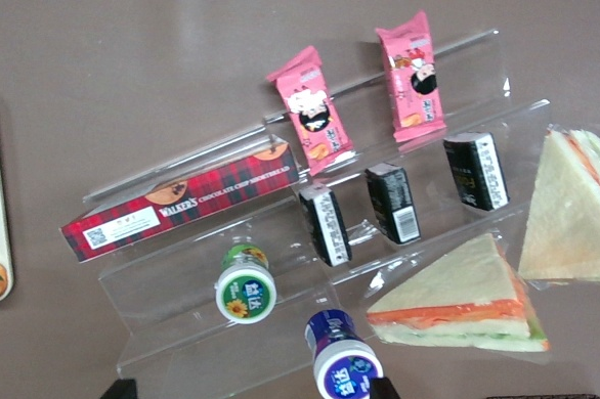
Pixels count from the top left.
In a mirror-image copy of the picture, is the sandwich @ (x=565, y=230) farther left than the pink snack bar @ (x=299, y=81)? yes
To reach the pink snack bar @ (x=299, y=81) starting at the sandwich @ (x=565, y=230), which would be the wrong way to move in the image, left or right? right
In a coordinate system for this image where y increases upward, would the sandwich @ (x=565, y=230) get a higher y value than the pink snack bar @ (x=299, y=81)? no
